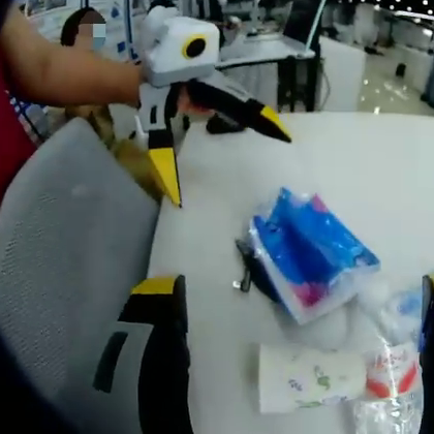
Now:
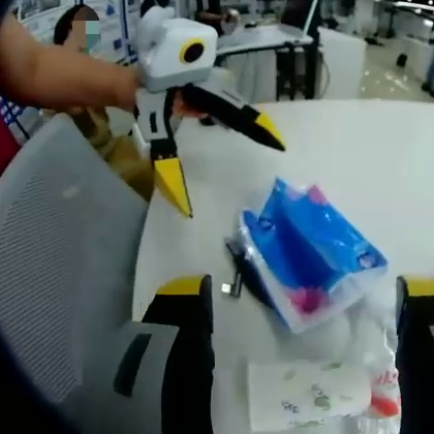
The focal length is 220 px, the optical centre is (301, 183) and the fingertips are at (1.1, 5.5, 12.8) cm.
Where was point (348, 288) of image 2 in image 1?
[346, 285]
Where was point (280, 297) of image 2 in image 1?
[286, 291]
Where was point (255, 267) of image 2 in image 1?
[263, 264]
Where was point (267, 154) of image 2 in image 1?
[272, 164]
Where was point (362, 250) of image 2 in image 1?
[358, 252]
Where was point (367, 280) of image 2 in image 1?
[362, 277]
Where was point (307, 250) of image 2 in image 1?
[310, 250]
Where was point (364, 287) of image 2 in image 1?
[359, 284]
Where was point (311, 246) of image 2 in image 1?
[313, 247]
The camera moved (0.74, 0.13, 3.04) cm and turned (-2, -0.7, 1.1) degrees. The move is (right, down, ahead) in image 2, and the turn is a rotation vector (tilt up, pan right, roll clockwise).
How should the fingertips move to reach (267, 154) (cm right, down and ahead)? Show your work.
Same point in image 1: (272, 164)
Lens distortion: small
Without the rotation = (272, 164) rotated by (2, 0.7, -1.1) degrees = (274, 157)
Shift in x = 274 - 267 = 7 px, too small to triangulate
Depth ≈ 34.8 cm
Right of the camera ≈ -5.6 cm
Down from the camera ≈ -4.6 cm
Offset = (right, down, depth) - fingertips = (-5.6, -4.6, 34.8) - (1.1, 5.5, 12.8) = (-6.7, -10.1, 22.0) cm
Would closing now pinch that exact spot? no
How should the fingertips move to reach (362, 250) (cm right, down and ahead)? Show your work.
Same point in image 1: (358, 252)
Lens distortion: small
Without the rotation = (358, 252) rotated by (2, 0.7, -1.1) degrees = (362, 243)
Shift in y = 243 - 250 = -7 px, too small to triangulate
Depth ≈ 19.2 cm
Right of the camera ≈ 5.6 cm
Down from the camera ≈ 6.3 cm
Offset = (right, down, depth) - fingertips = (5.6, 6.3, 19.2) - (1.1, 5.5, 12.8) = (4.5, 0.8, 6.4) cm
Would closing now pinch that exact spot? no
